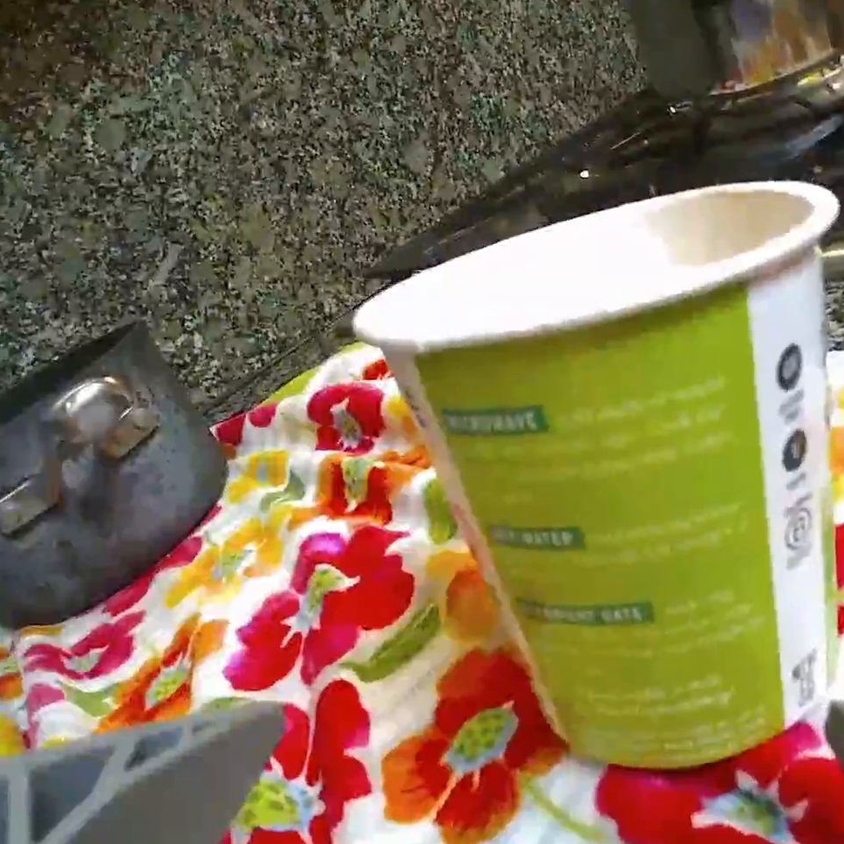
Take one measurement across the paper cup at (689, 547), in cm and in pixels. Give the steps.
True size: about 11.8 cm
Edge pixels: (580, 218), (755, 743)
Apparent size = sqrt((755 - 580)^2 + (743 - 218)^2) = 553 px
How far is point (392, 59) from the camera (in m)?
0.711
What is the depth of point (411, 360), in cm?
12.9
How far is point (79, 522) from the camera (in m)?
0.372
